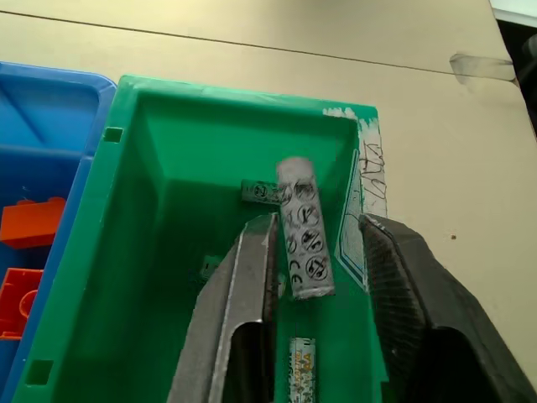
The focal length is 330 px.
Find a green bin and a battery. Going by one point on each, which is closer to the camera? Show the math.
Green bin: pixel (151, 253), depth ≈ 18.6 cm
Battery: pixel (304, 230), depth ≈ 14.3 cm
Depths: 14.3 < 18.6
Closer: battery
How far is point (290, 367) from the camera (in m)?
0.17
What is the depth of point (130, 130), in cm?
14.3
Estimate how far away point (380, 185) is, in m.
0.15
